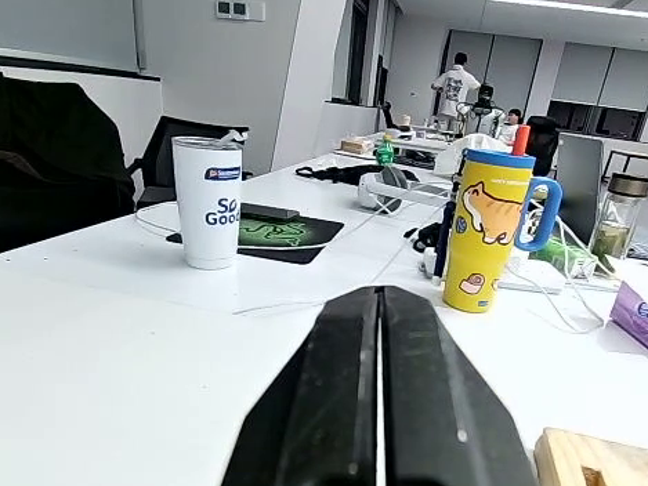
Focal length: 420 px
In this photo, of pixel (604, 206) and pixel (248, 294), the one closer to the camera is pixel (248, 294).
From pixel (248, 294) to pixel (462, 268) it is 27.4 cm.
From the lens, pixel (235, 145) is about 57.3 cm away.
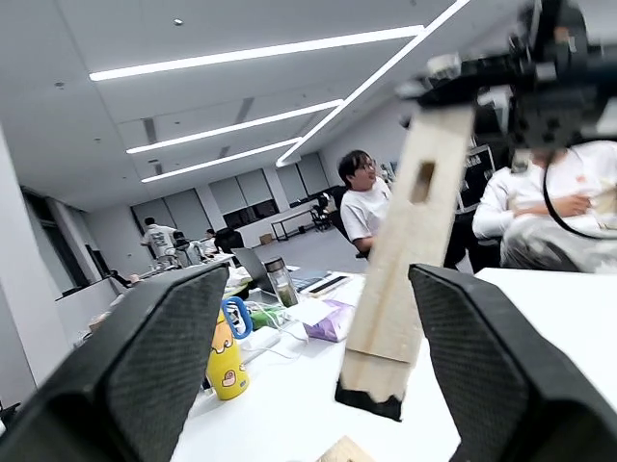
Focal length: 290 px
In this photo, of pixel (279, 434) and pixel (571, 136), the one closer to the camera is pixel (571, 136).
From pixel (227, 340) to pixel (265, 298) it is 59.0 cm.
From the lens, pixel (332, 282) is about 104.5 cm away.
